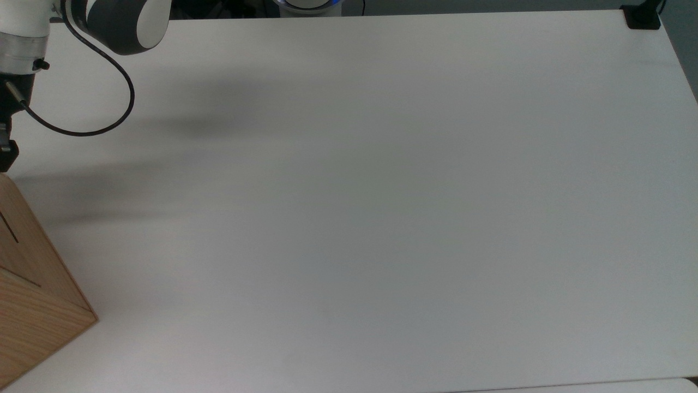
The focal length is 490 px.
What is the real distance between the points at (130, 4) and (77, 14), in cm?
7.2
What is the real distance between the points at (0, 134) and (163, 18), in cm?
24.0
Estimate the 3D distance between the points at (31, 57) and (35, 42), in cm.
1.8
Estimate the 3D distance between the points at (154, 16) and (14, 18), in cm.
14.3
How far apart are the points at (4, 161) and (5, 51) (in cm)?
14.0
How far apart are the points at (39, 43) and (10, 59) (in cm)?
3.7
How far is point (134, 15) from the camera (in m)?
0.571
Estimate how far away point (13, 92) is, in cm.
57.5
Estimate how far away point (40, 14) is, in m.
0.545
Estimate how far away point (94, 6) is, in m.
0.566
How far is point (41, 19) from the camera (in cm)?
55.0
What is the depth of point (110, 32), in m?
0.575
